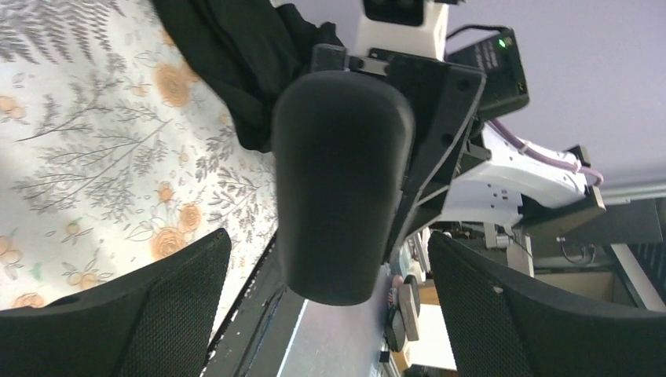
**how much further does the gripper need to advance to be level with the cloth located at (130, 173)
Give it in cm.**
The cloth located at (130, 173) is 12.4 centimetres ahead.

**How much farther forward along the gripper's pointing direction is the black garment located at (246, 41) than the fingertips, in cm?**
The black garment located at (246, 41) is 35.0 centimetres ahead.

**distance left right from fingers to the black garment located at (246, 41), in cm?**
11.4 centimetres to the left, more or less.

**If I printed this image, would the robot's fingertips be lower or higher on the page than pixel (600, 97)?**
The robot's fingertips are lower in the image.

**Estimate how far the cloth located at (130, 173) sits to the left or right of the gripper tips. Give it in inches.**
7.1 inches to the left or so.

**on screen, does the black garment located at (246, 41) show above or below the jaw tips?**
In the image, the black garment located at (246, 41) is above the jaw tips.

